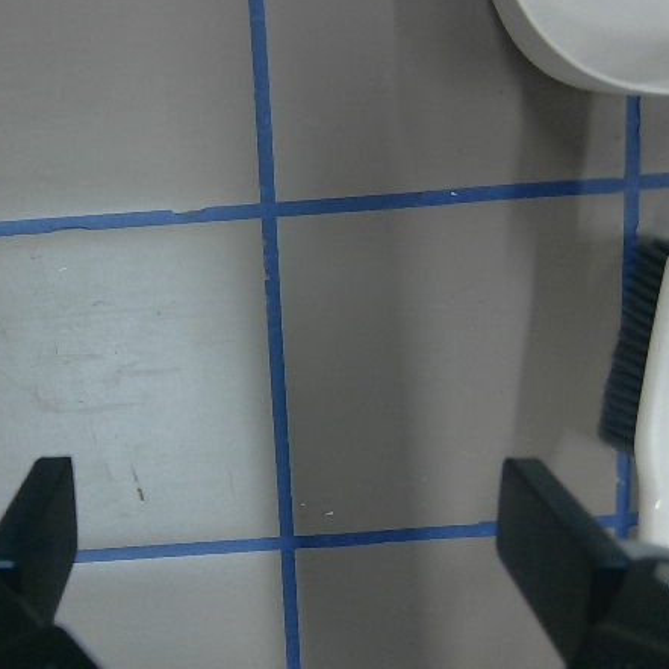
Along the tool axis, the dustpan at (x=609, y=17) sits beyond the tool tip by 32.6 centimetres.
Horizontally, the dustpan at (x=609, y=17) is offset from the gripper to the right.
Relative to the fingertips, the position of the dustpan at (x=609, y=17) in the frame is higher.
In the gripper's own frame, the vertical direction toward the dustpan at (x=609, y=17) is up.
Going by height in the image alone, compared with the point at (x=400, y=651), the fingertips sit higher.
